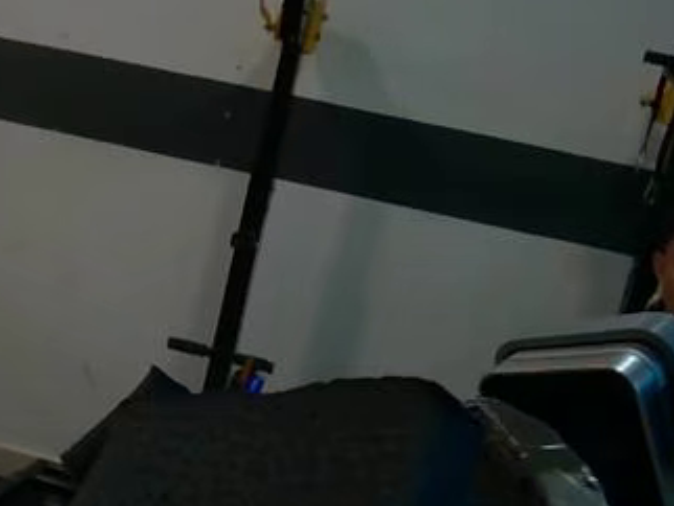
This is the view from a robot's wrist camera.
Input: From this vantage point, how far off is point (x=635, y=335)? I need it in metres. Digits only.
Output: 0.203
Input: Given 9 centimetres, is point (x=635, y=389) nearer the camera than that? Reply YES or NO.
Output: NO.
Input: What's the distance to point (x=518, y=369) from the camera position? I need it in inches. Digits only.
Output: 8.1
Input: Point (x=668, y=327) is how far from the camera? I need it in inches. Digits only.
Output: 8.0
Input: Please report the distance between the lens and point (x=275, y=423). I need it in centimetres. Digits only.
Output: 7.0
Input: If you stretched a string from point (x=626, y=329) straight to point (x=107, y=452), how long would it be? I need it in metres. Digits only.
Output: 0.160
